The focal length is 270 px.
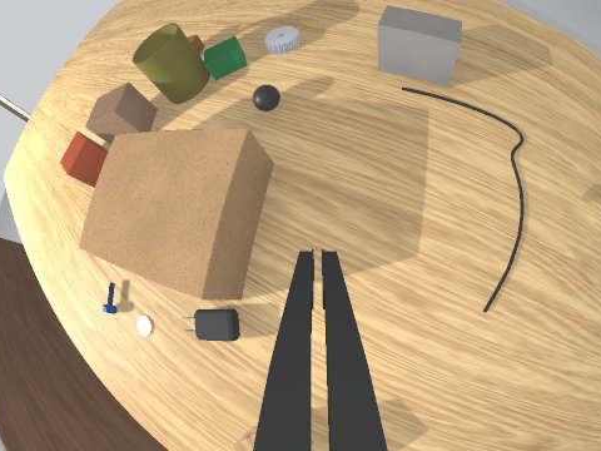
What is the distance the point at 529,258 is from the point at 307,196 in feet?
0.717

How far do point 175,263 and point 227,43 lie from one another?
28.9cm

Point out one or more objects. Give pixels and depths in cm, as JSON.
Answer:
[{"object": "block", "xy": [418, 44], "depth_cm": 20.8}, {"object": "coin", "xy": [144, 326], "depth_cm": 26.2}, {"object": "charger", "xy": [215, 325], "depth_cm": 22.4}, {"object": "gear", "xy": [282, 39], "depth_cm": 29.9}, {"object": "ball", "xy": [266, 98], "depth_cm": 26.3}, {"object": "box", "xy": [180, 208], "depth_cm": 20.6}]

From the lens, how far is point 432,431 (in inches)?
6.76

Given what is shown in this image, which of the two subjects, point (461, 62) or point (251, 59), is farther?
point (251, 59)

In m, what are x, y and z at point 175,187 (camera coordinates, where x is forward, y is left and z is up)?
(0.212, 0.105, 0.032)

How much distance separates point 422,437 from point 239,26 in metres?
0.579

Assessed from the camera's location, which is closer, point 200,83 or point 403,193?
point 403,193

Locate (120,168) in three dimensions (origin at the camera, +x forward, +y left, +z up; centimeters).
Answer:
(24.1, 19.0, 5.9)

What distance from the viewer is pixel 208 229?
19.4cm

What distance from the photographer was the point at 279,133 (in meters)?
0.278

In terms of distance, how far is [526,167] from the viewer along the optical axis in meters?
0.204

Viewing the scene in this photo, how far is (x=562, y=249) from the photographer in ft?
0.577

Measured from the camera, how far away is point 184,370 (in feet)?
0.790

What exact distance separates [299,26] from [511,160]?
1.073 ft

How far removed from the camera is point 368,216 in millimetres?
234

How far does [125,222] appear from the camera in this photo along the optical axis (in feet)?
0.722
